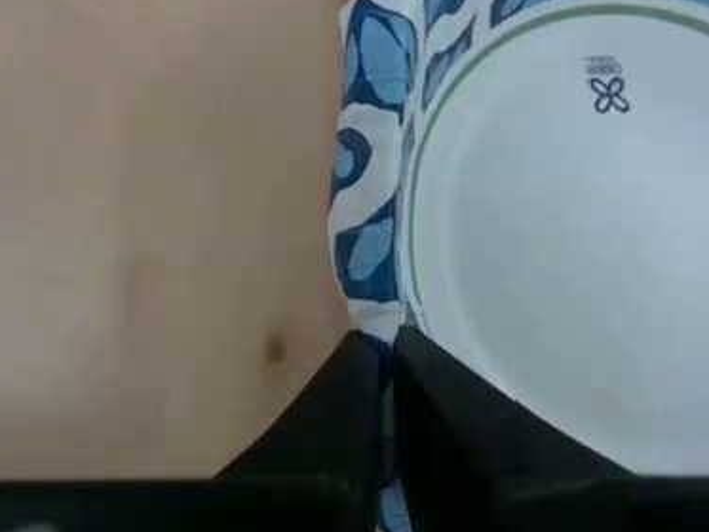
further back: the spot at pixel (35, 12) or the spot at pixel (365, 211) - the spot at pixel (35, 12)
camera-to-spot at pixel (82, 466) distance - 121 millimetres
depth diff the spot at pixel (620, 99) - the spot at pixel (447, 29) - 21 millimetres
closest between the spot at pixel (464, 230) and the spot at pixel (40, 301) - the spot at pixel (40, 301)
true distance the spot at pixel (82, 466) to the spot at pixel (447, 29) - 122 millimetres
